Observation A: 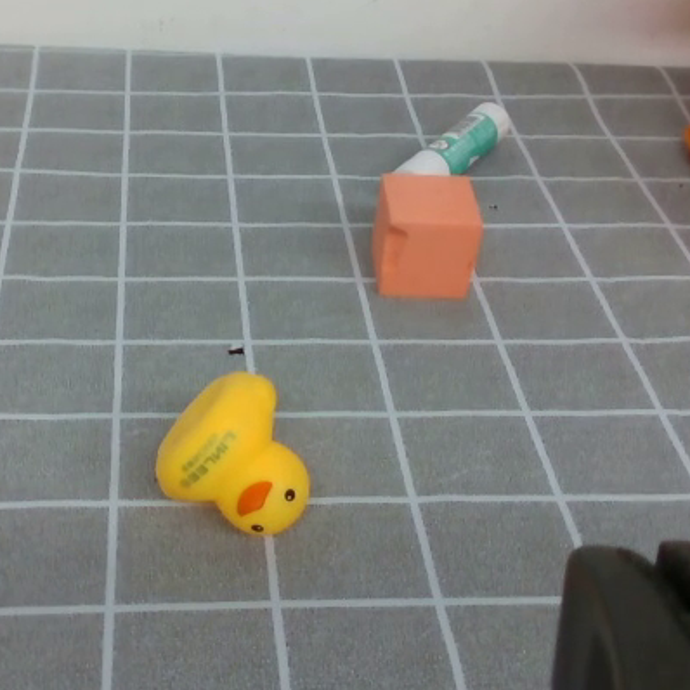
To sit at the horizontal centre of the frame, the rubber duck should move right.
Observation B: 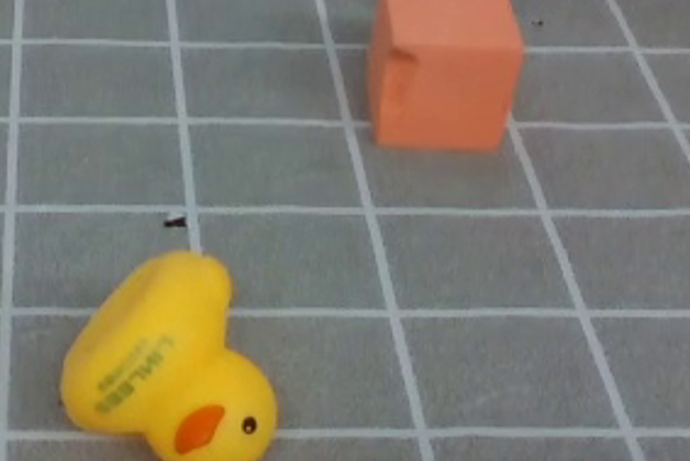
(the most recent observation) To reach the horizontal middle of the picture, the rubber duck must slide right.
